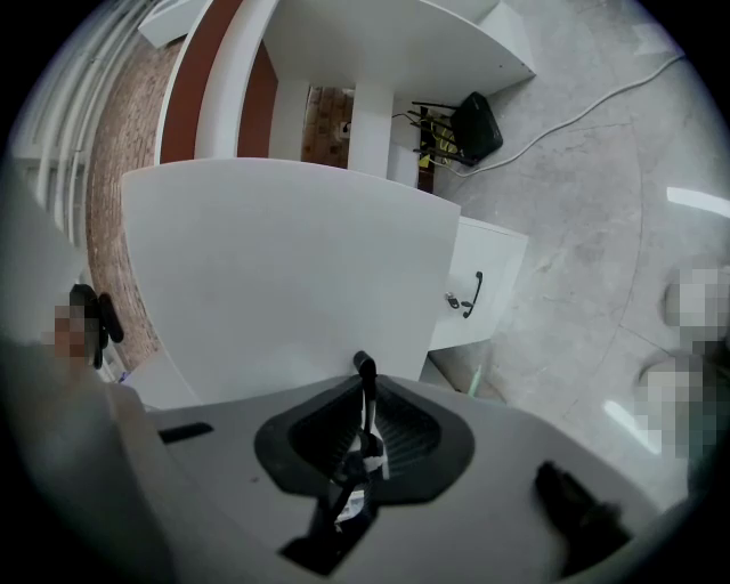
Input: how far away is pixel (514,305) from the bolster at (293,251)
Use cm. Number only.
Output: No bolster visible
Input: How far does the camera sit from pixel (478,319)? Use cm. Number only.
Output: 40.9
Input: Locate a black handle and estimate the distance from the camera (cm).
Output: (477,290), 33.9 centimeters
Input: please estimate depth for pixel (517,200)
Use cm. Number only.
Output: 35.6
